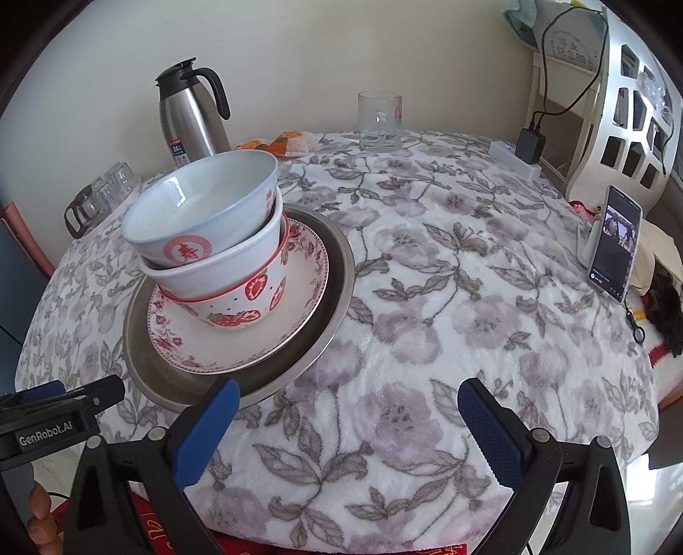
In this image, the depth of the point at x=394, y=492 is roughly 16 cm.
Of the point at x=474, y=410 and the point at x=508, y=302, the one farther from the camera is the point at x=508, y=302.
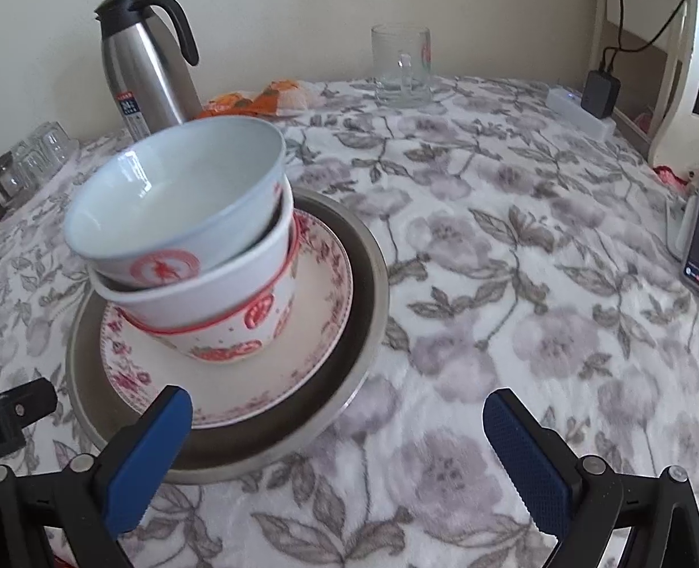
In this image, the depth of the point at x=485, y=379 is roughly 22 cm.
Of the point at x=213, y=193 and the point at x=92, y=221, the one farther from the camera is the point at x=213, y=193.
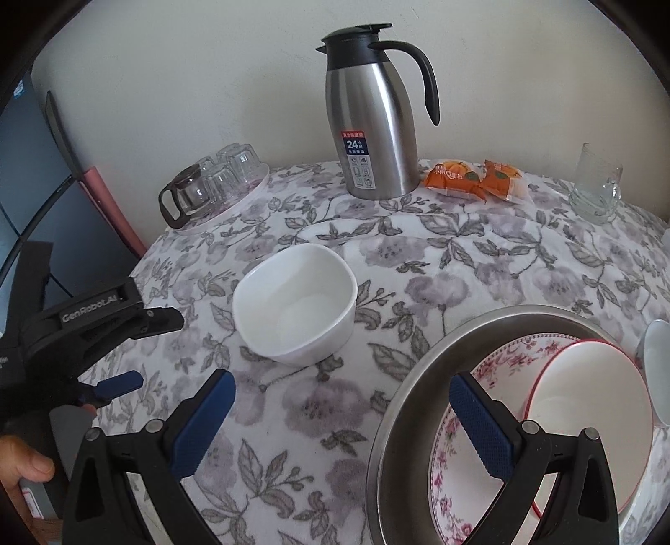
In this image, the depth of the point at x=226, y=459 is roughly 19 cm.
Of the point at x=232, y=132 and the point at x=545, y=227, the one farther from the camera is the point at x=232, y=132.
